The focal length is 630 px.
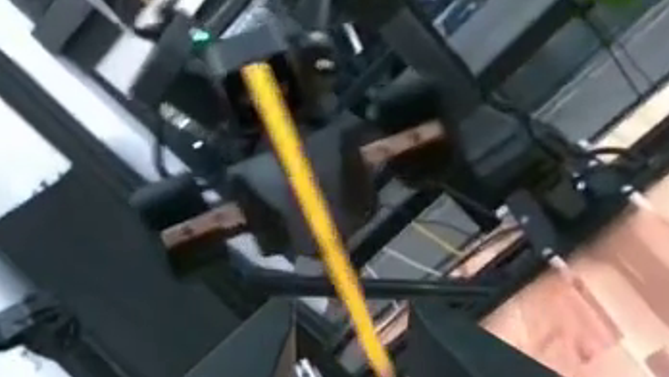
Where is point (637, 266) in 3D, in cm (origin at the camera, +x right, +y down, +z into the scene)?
(29.6, 7.7, 62.3)

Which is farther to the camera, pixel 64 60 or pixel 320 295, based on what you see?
pixel 64 60

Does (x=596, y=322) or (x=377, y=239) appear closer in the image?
(x=596, y=322)

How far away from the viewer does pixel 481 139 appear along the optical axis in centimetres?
69.8

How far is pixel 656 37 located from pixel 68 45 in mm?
3271

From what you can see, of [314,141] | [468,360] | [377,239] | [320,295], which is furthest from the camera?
[377,239]

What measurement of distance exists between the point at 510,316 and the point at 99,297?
298.4 centimetres

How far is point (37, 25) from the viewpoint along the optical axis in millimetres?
3546

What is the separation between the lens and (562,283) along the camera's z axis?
2.281ft

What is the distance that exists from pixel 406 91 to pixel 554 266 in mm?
456

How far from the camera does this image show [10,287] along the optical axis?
3206 mm

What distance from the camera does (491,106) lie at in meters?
0.685

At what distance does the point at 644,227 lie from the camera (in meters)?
0.665

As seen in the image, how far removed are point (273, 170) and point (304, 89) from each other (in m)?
0.052

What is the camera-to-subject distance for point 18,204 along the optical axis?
333.2 cm

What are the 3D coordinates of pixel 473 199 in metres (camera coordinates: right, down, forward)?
(0.157, 0.013, 0.717)

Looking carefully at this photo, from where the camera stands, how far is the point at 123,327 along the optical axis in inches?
128.77

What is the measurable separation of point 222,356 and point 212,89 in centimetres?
33.2

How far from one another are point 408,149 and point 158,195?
0.136 m

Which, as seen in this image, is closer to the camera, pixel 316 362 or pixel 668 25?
pixel 316 362

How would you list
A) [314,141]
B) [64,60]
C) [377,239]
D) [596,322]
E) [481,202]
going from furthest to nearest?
[64,60] → [377,239] → [481,202] → [596,322] → [314,141]

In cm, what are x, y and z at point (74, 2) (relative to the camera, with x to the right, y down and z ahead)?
(-149.5, -106.1, 351.9)

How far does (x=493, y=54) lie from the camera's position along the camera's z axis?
1164 mm
